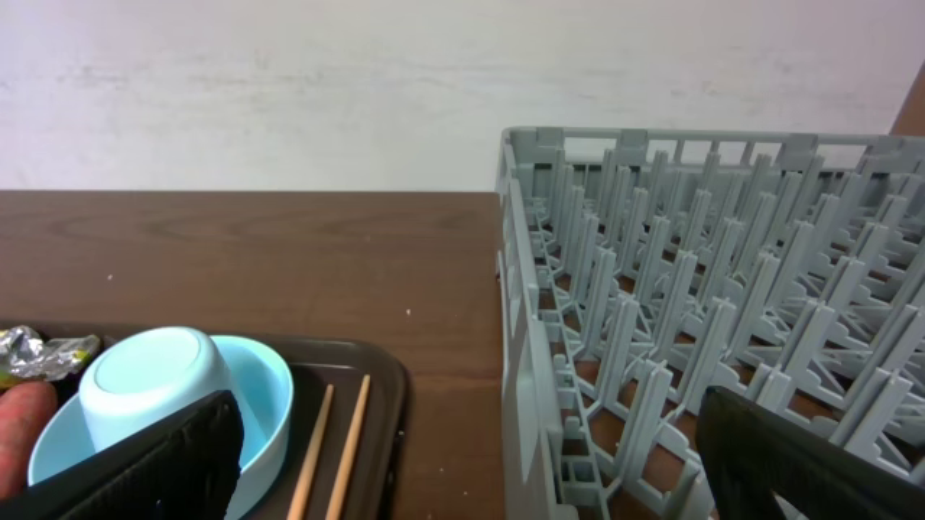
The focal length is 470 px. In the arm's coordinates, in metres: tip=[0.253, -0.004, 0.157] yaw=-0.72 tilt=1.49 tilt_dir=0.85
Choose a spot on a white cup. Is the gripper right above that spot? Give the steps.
White cup: pixel (159, 370)
Spot straight below the gripper: below the picture
Offset right in the picture ≈ -0.139 m
Offset up in the picture ≈ 0.095 m
Picture right, in the arm's axes = (cos(yaw), sin(yaw)) = (cos(-0.72), sin(-0.72)) = (0.752, -0.659)
Picture up, in the arm's axes = (-sin(yaw), cos(yaw)) = (0.659, 0.752)
Move = offset right × picture right + offset up × picture up = -0.139 × (0.752, -0.659) + 0.095 × (0.659, 0.752) = (-0.042, 0.163) m
New position = tip + move = (0.253, -0.004) + (-0.042, 0.163) = (0.211, 0.159) m
Length of the move = √((-0.042)² + 0.163²) = 0.168 m
Lined up (within 0.02 m)? 0.168 ≥ 0.02, so no
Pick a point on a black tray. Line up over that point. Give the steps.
Black tray: pixel (325, 361)
Spot straight below the gripper: below the picture
Offset right in the picture ≈ -0.100 m
Offset up in the picture ≈ 0.194 m
Picture right, in the arm's axes = (cos(yaw), sin(yaw)) = (cos(-0.72), sin(-0.72)) = (0.752, -0.659)
Picture up, in the arm's axes = (-sin(yaw), cos(yaw)) = (0.659, 0.752)
Move = offset right × picture right + offset up × picture up = -0.100 × (0.752, -0.659) + 0.194 × (0.659, 0.752) = (0.053, 0.212) m
New position = tip + move = (0.253, -0.004) + (0.053, 0.212) = (0.306, 0.208) m
Length of the move = √(0.053² + 0.212²) = 0.219 m
Lined up before moving (within 0.02 m)? 0.219 ≥ 0.02, so no
